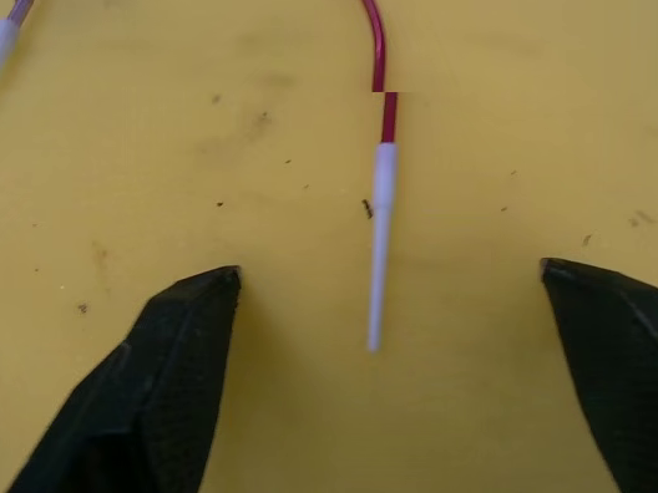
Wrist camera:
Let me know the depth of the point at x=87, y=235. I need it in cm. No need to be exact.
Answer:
11 cm
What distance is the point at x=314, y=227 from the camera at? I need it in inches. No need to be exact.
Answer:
4 in
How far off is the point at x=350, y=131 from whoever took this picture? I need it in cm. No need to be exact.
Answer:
12 cm
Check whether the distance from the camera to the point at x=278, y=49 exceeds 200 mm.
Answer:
No
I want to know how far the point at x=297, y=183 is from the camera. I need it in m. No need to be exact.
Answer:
0.11 m
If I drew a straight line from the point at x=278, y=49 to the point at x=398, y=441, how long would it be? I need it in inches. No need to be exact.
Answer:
4 in
